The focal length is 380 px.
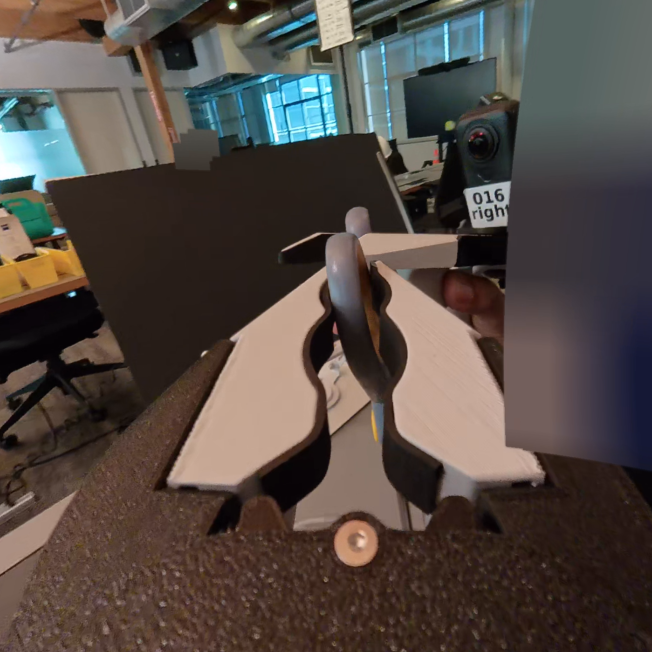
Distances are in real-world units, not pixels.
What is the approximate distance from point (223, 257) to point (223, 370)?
0.414m

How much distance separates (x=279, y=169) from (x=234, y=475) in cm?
51.8

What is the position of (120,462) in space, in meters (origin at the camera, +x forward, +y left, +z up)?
(0.071, 0.035, -0.024)

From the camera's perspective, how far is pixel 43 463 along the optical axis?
5.900 ft

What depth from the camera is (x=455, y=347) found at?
0.297 feet

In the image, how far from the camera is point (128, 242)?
43.6 centimetres

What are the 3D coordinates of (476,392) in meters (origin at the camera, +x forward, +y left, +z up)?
(0.079, -0.033, -0.014)

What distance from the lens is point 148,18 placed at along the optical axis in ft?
13.856

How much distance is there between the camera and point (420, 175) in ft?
11.508

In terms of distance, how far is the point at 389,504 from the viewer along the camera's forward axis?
18.02 inches

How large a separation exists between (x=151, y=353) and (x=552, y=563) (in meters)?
0.444

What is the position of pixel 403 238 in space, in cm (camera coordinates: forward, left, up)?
(16.8, -3.7, 4.1)

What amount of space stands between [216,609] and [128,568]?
0.017 metres

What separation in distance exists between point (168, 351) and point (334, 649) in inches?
17.13

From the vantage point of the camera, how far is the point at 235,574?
0.052m

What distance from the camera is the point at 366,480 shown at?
49.5cm

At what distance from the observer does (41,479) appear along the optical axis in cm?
169.9
